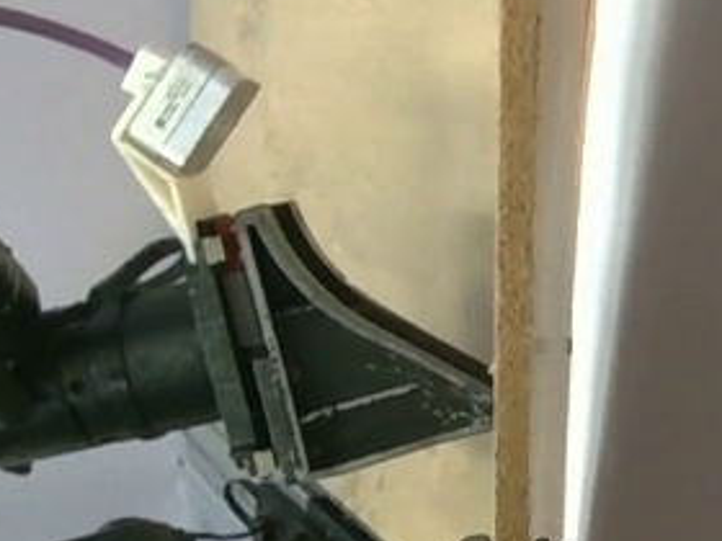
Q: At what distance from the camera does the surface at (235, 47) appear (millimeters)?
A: About 780 millimeters.
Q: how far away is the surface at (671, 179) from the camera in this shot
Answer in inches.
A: About 14.5 inches.
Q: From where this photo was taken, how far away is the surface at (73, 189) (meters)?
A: About 0.867 meters.
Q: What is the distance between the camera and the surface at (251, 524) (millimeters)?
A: About 744 millimeters.
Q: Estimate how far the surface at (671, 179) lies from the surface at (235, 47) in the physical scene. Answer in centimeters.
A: About 46.6 centimeters.
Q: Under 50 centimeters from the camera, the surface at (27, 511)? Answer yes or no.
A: No.
